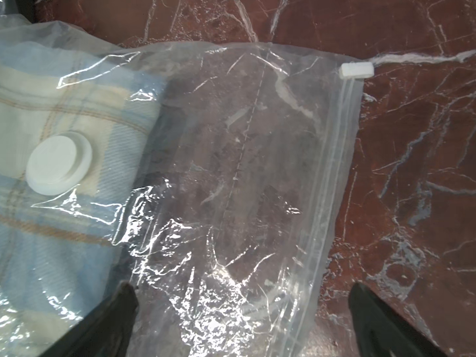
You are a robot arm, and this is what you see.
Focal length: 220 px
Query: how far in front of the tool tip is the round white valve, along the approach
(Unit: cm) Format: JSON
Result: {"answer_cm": 10.3}
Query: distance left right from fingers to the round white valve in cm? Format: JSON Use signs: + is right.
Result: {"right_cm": -15.1}
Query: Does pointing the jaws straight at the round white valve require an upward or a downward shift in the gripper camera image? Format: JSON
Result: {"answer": "up"}
